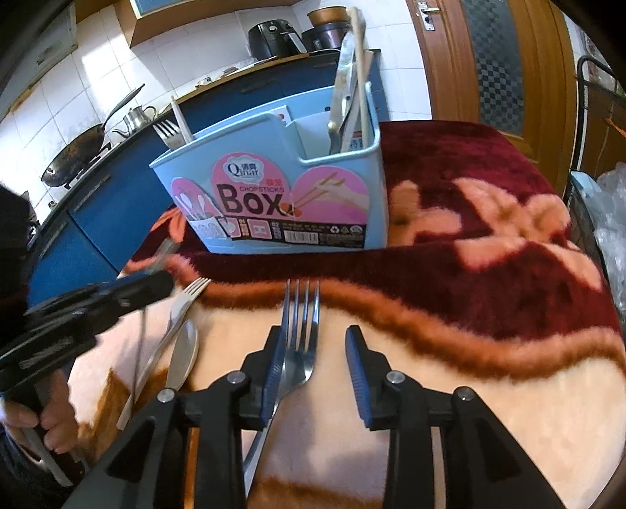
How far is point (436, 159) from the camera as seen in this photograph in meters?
0.234

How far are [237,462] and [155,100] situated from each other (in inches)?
52.72

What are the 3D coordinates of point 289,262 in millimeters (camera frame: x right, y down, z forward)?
(-19, -7, 189)

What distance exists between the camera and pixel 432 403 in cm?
6.6

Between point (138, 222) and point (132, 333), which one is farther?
point (138, 222)

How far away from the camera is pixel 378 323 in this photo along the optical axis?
132 millimetres

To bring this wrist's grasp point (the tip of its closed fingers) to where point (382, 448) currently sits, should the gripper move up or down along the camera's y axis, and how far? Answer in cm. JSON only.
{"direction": "down", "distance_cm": 4.7}

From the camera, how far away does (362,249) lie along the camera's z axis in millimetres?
179

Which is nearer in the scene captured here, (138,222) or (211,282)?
(211,282)

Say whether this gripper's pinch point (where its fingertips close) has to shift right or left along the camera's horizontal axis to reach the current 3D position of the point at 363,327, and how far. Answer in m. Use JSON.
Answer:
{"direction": "right", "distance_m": 0.027}

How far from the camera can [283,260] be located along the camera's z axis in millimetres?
193

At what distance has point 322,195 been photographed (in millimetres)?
147

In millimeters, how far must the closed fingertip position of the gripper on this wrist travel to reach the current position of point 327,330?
12

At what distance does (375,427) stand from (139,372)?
20.3 cm

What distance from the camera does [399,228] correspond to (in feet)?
0.657

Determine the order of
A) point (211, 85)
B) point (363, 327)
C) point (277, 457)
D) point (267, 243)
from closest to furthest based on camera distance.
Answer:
point (277, 457)
point (363, 327)
point (267, 243)
point (211, 85)

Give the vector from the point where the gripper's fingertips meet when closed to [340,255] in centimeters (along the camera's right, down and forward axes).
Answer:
(1.9, -4.8, 4.8)

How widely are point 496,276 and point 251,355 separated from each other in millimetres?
151

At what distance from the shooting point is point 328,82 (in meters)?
0.849

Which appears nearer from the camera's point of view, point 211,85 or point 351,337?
point 351,337

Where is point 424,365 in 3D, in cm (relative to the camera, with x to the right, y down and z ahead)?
(5.8, 4.9, 10.8)

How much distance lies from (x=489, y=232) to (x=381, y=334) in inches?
5.37

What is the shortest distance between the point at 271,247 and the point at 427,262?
4.83 inches

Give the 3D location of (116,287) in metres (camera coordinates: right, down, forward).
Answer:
(-0.116, 0.009, 0.105)

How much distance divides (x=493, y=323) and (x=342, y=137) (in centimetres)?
15.5

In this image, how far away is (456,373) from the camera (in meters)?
0.099

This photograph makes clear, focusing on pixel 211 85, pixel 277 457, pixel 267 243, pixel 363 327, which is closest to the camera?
pixel 277 457
